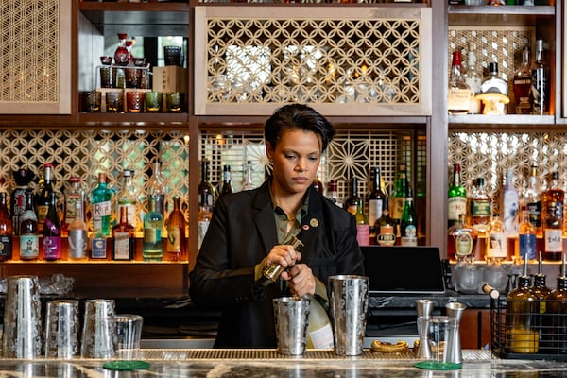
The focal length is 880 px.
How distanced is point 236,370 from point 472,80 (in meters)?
2.40

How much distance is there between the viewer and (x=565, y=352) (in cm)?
199

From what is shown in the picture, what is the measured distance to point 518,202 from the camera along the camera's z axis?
396 centimetres

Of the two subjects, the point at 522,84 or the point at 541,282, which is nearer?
the point at 541,282

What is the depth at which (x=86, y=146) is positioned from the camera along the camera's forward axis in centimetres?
400

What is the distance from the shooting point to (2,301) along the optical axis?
11.2 feet

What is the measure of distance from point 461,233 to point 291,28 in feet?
3.71

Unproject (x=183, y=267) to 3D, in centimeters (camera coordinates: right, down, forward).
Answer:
(-42, 34, 377)

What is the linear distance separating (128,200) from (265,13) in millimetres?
1017

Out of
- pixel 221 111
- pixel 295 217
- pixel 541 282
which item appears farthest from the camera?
pixel 221 111

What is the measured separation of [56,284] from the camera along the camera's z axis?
3.54 meters

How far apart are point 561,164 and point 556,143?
0.10m

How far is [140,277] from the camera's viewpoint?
12.4 feet

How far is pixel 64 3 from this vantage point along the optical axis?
3658 mm

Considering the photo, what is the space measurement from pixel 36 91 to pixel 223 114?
2.57 feet

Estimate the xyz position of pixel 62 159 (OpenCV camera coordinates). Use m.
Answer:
(-1.00, -0.13, 3.99)

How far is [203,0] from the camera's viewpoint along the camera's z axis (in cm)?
368

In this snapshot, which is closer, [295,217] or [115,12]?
[295,217]

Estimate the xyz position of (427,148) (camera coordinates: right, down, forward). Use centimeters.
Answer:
(60, -17, 368)

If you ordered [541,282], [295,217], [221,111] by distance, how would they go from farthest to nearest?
[221,111]
[295,217]
[541,282]

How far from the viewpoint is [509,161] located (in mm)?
4055

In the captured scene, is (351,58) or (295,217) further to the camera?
(351,58)

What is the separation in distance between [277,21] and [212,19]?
10.6 inches
